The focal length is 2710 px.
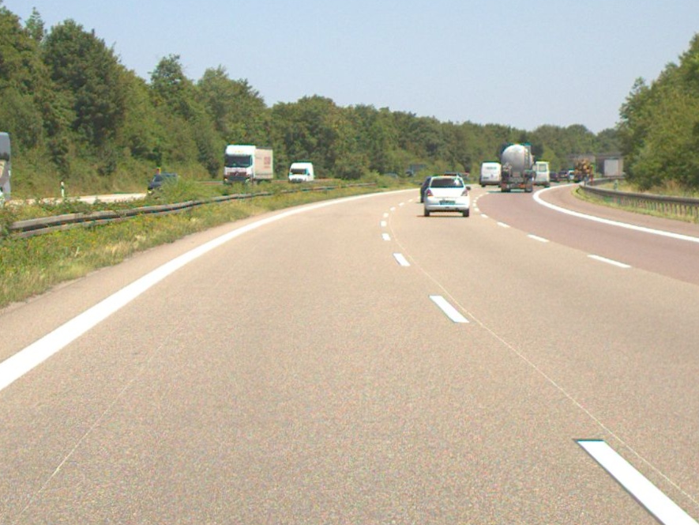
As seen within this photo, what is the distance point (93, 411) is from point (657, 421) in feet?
11.7

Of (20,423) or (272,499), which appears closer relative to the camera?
(272,499)

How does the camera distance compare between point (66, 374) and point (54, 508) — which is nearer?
point (54, 508)

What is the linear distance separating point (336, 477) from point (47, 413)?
385 cm

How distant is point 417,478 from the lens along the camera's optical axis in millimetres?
13665

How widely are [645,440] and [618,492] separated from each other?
101 inches

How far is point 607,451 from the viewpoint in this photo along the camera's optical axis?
49.5 ft

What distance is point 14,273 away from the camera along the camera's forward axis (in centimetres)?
3686

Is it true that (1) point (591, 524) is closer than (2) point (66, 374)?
Yes

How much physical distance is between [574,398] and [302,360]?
4001 millimetres

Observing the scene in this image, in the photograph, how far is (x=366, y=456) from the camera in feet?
48.3

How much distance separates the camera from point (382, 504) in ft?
41.1

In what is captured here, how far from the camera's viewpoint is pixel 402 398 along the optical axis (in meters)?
18.3

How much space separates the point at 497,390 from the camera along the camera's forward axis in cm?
1911

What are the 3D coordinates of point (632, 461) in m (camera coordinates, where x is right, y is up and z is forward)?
(1.51, -1.05, 14.50)

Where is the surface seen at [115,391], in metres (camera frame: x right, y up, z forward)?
(-1.63, -0.89, 18.81)

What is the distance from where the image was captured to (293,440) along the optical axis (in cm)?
1540

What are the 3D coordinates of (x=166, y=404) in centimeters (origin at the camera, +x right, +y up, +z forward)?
(-120, -93, 1781)

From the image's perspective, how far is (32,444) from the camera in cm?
1517

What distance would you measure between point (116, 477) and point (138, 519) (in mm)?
1688

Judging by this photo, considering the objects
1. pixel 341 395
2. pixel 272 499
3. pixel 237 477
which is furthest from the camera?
pixel 341 395

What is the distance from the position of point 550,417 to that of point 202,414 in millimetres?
2193

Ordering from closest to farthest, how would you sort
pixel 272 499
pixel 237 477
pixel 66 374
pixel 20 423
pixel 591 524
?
pixel 591 524, pixel 272 499, pixel 237 477, pixel 20 423, pixel 66 374
